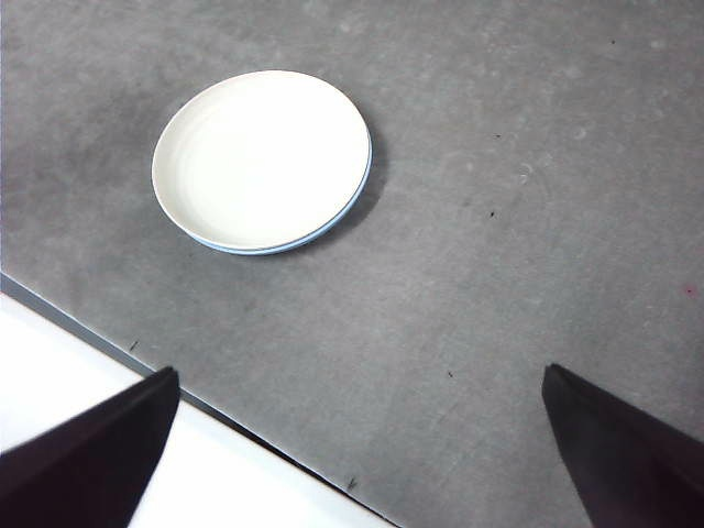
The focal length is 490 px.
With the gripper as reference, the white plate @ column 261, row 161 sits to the left.
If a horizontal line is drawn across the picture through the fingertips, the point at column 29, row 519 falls below it.
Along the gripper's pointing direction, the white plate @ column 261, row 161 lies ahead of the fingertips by 38.7 centimetres.
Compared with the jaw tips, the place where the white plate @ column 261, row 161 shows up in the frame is higher.
